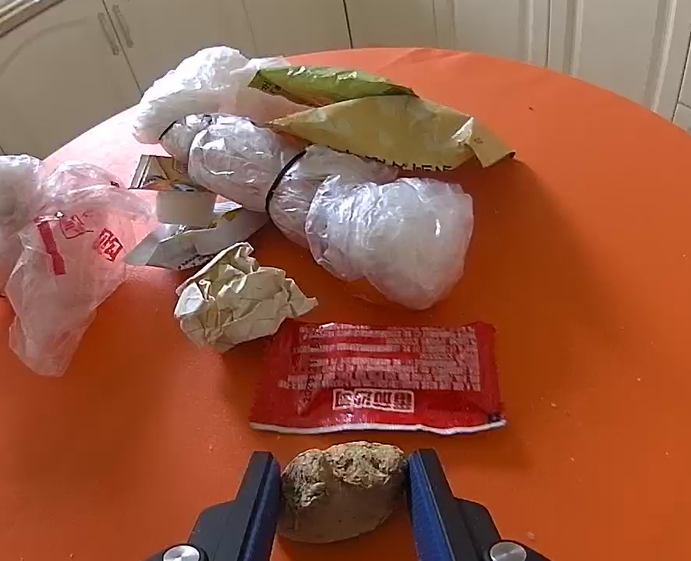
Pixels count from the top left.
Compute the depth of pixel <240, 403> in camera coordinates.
Approximately 14.3 cm
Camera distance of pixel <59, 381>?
Approximately 16.0 cm
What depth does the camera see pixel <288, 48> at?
Approximately 148.0 cm
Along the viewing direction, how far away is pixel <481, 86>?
Approximately 25.5 cm
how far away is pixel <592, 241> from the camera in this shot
Approximately 16.6 cm
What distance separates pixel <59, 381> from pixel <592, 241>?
Approximately 21.1 cm
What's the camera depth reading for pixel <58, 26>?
Approximately 92.2 cm
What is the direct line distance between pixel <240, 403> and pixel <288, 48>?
Approximately 157.8 cm
